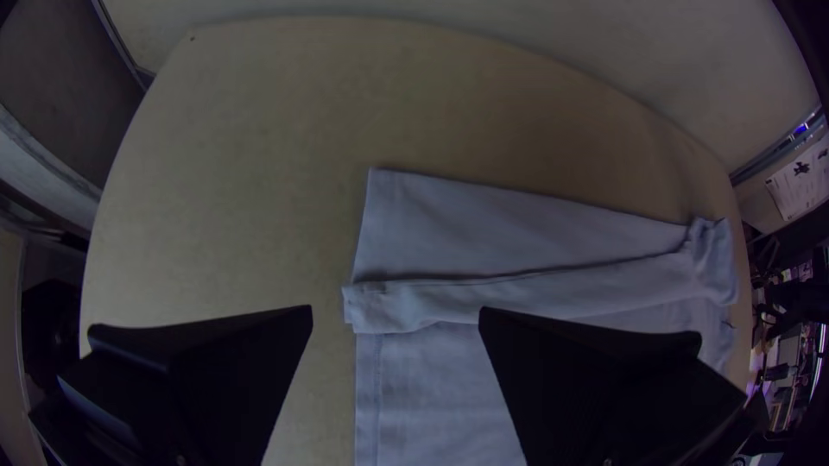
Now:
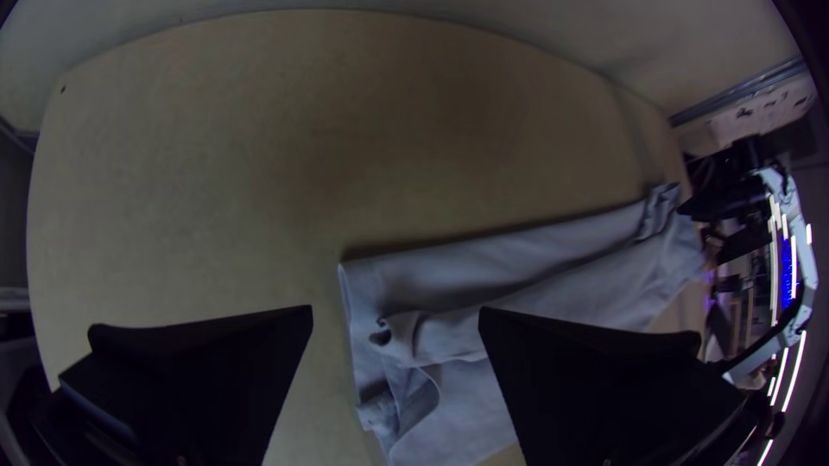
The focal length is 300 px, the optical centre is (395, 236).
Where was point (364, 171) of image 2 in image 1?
[408, 123]
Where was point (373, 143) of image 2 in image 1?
[419, 108]
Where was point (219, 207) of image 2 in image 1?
[294, 125]
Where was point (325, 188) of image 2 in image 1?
[375, 128]
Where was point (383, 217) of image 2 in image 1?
[416, 155]
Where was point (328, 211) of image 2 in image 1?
[373, 142]
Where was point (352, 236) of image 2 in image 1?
[387, 162]
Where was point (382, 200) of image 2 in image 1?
[417, 144]
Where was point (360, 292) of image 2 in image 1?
[382, 200]
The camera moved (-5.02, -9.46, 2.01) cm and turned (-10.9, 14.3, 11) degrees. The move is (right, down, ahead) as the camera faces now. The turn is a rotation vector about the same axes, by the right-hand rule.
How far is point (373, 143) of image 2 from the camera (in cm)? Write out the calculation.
Same point in image 1: (419, 108)
Lens distortion: too large to triangulate
Estimated depth ≈ 20.6 cm
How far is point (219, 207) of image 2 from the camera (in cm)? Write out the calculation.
Same point in image 1: (294, 125)
Lens distortion: too large to triangulate
Estimated depth ≈ 16.4 cm
